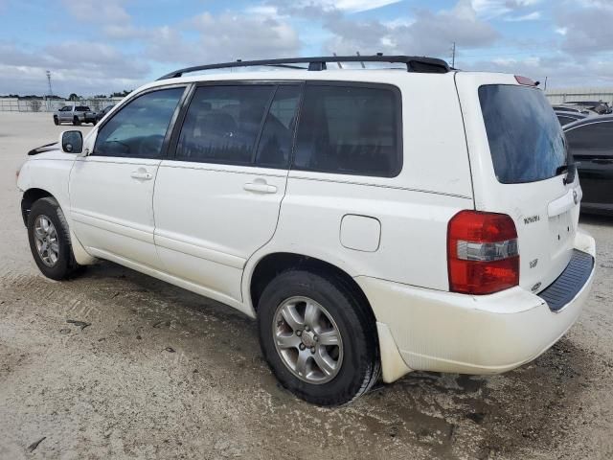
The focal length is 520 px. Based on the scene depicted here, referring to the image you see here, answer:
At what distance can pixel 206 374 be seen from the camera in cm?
324

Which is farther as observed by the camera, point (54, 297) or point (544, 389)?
point (54, 297)

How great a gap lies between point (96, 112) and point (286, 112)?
1549 inches

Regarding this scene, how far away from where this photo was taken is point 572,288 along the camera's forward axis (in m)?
2.82

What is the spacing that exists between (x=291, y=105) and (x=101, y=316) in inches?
91.9

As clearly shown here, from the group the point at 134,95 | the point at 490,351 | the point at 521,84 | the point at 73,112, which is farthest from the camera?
the point at 73,112

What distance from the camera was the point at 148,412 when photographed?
2.84m

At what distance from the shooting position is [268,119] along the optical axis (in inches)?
121

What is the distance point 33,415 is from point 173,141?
1856 millimetres

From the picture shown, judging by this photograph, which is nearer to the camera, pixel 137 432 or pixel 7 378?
pixel 137 432

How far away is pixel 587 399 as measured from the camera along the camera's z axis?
2994mm

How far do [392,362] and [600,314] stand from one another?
2.45 m

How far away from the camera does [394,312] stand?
249 centimetres

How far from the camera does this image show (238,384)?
10.3 feet

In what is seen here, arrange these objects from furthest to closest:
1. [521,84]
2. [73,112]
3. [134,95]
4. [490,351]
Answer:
[73,112]
[134,95]
[521,84]
[490,351]

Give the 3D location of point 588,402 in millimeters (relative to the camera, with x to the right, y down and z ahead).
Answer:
(1603, 977, 2965)

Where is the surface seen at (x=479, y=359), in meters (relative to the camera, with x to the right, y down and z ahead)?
(0.78, 0.59, 2.36)

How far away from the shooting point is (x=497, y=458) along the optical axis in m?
2.49

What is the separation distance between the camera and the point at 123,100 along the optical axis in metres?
4.13

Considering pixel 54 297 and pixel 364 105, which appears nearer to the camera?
pixel 364 105

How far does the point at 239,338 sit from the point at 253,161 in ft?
4.50

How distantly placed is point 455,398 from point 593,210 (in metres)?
5.28

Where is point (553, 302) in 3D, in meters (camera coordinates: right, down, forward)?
(1.24, 0.36, 2.62)
